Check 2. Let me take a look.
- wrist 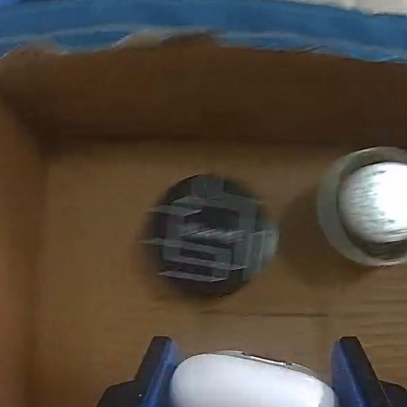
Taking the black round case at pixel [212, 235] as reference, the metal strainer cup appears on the right side in the photo.
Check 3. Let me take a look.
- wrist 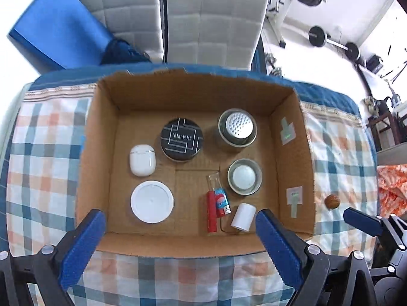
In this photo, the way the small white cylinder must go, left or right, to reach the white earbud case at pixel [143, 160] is left.
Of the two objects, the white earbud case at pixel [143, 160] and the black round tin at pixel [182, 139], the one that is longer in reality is the black round tin.
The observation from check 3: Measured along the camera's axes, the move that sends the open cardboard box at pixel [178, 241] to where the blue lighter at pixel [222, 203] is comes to 7cm to the right, 5cm up and 4cm forward.
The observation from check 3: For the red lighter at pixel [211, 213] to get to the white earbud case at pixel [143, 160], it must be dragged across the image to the left.
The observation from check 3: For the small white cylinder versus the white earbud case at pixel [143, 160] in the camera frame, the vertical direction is down.
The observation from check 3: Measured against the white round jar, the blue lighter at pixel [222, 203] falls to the right in the image.
